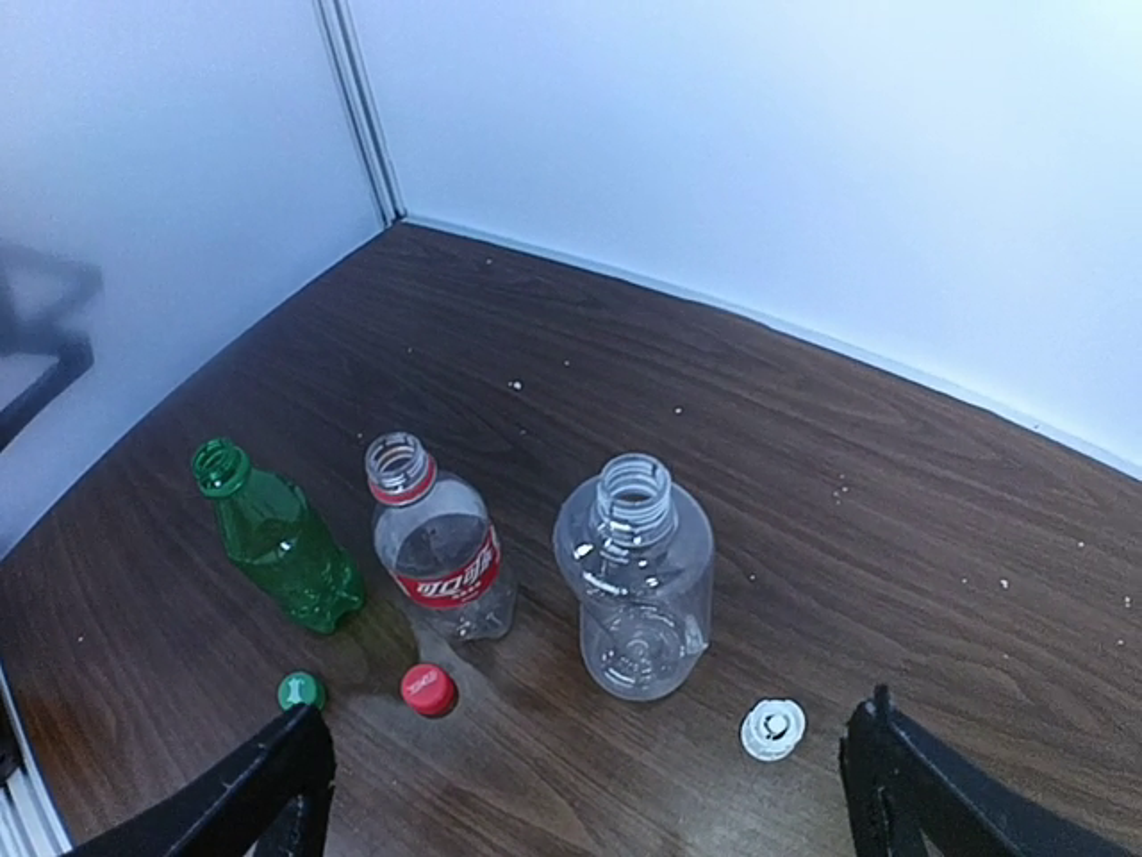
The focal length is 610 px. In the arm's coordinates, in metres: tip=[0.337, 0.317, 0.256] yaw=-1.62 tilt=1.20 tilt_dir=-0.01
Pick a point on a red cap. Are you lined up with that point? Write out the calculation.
Red cap: at (425, 686)
Going straight down, the gripper lands at: (643, 852)
Error right in the image ≈ -0.122 m
Error up in the image ≈ 0.096 m
Image right, in the arm's axes = (cos(yaw), sin(yaw)) = (cos(-1.62), sin(-1.62)) = (-0.049, -0.999)
Image up, in the arm's axes = (-sin(yaw), cos(yaw)) = (0.999, -0.049)
Move = error right × image right + error up × image up = -0.122 × (-0.049, -0.999) + 0.096 × (0.999, -0.049) = (0.102, 0.117) m
Target = tip + move = (0.337, 0.317) + (0.102, 0.117) = (0.439, 0.434) m
Distance to move = √(0.102² + 0.117²) = 0.155 m
Lined up (within 0.02 m)? 0.155 ≥ 0.02, so no
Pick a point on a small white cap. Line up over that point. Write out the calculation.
Small white cap: at (775, 723)
Going straight down, the gripper lands at: (643, 852)
Error right in the image ≈ 0.074 m
Error up in the image ≈ 0.061 m
Image right, in the arm's axes = (cos(yaw), sin(yaw)) = (cos(-1.62), sin(-1.62)) = (-0.049, -0.999)
Image up, in the arm's axes = (-sin(yaw), cos(yaw)) = (0.999, -0.049)
Move = error right × image right + error up × image up = 0.074 × (-0.049, -0.999) + 0.061 × (0.999, -0.049) = (0.057, -0.077) m
Target = tip + move = (0.337, 0.317) + (0.057, -0.077) = (0.394, 0.240) m
Distance to move = √(0.057² + (-0.077)²) = 0.096 m
Lined up before the move (within 0.02 m)? 0.096 ≥ 0.02, so no
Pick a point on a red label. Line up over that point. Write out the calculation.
Red label: at (441, 593)
Going straight down, the gripper lands at: (643, 852)
Error right in the image ≈ -0.091 m
Error up in the image ≈ 0.121 m
Image right, in the arm's axes = (cos(yaw), sin(yaw)) = (cos(-1.62), sin(-1.62)) = (-0.049, -0.999)
Image up, in the arm's axes = (-sin(yaw), cos(yaw)) = (0.999, -0.049)
Move = error right × image right + error up × image up = -0.091 × (-0.049, -0.999) + 0.121 × (0.999, -0.049) = (0.125, 0.085) m
Target = tip + move = (0.337, 0.317) + (0.125, 0.085) = (0.462, 0.402) m
Distance to move = √(0.125² + 0.085²) = 0.151 m
Lined up before the move (within 0.02 m)? 0.151 ≥ 0.02, so no
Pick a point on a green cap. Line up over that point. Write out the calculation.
Green cap: at (298, 688)
Going straight down, the gripper lands at: (643, 852)
Error right in the image ≈ -0.209 m
Error up in the image ≈ 0.090 m
Image right, in the arm's axes = (cos(yaw), sin(yaw)) = (cos(-1.62), sin(-1.62)) = (-0.049, -0.999)
Image up, in the arm's axes = (-sin(yaw), cos(yaw)) = (0.999, -0.049)
Move = error right × image right + error up × image up = -0.209 × (-0.049, -0.999) + 0.090 × (0.999, -0.049) = (0.100, 0.204) m
Target = tip + move = (0.337, 0.317) + (0.100, 0.204) = (0.437, 0.521) m
Distance to move = √(0.100² + 0.204²) = 0.227 m
Lined up before the move (within 0.02 m)? 0.227 ≥ 0.02, so no
